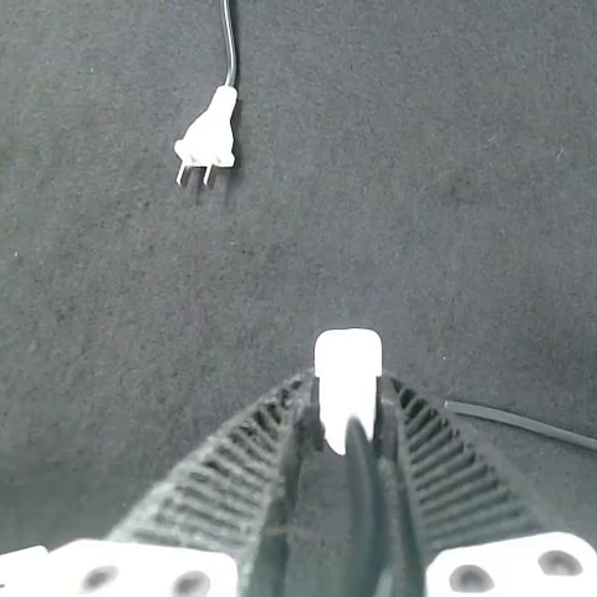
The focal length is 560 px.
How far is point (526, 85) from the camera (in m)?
0.246
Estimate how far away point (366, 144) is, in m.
0.242
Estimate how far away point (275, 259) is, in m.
0.235
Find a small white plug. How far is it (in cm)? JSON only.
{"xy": [207, 143], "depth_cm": 23.5}
